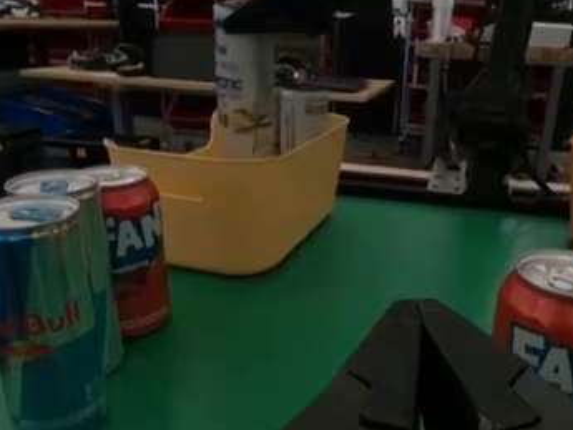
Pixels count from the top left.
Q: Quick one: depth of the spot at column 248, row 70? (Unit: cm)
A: 53 cm.
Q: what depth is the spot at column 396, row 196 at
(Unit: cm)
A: It's about 76 cm away.
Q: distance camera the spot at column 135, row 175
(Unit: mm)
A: Around 419 mm.
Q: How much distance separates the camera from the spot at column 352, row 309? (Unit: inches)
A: Around 18 in.
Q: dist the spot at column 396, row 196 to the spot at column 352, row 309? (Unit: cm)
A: Approximately 33 cm.
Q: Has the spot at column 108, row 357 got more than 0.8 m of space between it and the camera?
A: Nope.
